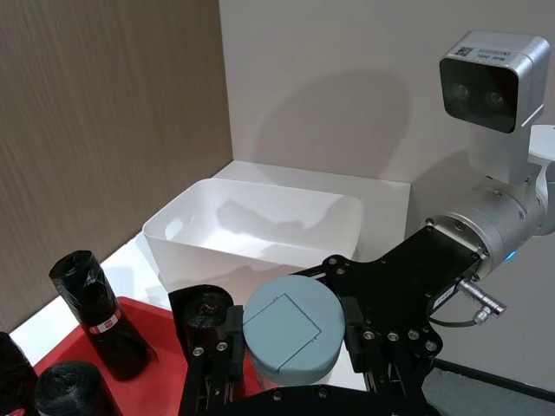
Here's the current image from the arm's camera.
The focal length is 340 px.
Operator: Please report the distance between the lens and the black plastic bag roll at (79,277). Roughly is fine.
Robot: Approximately 0.33 metres.
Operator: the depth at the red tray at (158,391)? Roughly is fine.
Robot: The camera is 0.39 metres from the red tray at (158,391).
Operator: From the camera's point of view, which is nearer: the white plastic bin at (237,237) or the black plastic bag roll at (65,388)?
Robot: The black plastic bag roll, I think.
